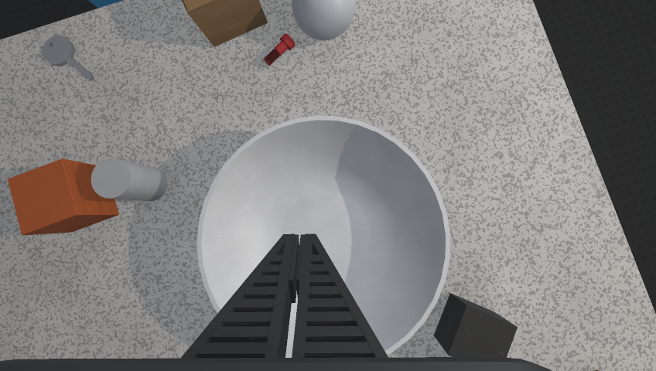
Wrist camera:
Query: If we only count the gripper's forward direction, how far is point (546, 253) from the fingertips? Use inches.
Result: around 4.2 in
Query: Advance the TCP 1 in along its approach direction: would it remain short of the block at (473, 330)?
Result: yes
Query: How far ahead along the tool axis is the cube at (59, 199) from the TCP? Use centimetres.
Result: around 11.0 cm
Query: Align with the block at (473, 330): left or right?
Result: right
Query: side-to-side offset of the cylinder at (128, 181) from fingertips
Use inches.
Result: left: 5.1 in
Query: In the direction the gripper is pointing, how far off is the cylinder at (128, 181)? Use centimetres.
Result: around 11.3 cm
